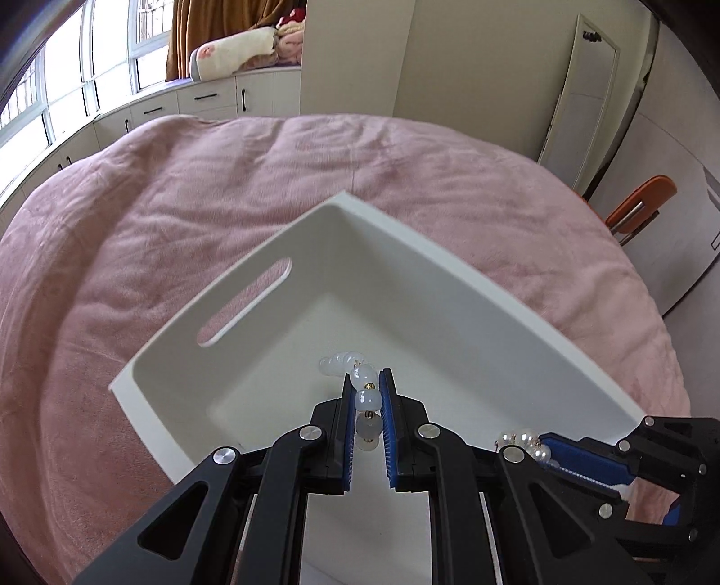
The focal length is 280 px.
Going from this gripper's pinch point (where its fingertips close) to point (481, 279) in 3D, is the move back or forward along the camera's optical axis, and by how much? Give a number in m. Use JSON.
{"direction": "forward", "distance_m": 0.019}

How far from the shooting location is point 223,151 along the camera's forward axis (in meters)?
0.36

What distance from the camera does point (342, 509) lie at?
157mm

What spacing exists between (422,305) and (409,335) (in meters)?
0.04

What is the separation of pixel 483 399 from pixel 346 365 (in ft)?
0.47

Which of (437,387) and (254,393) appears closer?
(254,393)

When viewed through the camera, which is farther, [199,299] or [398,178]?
[398,178]

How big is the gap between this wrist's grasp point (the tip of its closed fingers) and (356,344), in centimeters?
9.6

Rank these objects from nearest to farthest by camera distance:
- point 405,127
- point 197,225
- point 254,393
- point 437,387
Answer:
point 254,393
point 437,387
point 197,225
point 405,127

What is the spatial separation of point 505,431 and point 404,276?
0.519ft

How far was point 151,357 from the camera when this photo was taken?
0.11 meters

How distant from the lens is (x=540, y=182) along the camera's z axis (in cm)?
46.3

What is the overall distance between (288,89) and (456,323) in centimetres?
141.1

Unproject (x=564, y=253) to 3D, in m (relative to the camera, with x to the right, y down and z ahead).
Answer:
(0.306, -0.087, 0.332)

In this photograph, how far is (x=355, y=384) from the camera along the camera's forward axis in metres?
0.12

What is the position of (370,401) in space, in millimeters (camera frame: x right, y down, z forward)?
(3, 37, 109)

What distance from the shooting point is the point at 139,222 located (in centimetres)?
24.4

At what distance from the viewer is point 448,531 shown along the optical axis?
4.3cm

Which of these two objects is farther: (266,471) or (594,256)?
(594,256)

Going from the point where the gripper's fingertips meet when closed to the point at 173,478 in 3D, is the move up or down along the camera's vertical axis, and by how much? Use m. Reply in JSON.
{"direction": "down", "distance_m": 0.032}

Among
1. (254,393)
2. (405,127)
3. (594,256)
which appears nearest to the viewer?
(254,393)

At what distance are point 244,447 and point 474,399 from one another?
185 millimetres

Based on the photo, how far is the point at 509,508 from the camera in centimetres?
4.8

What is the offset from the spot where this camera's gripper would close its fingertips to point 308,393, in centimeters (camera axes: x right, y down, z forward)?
(-4.1, 2.7, 6.9)

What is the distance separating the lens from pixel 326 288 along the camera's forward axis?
0.23 metres

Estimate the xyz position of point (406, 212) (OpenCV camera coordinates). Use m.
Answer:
(0.054, -0.123, 0.327)

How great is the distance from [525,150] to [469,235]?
130.3 centimetres
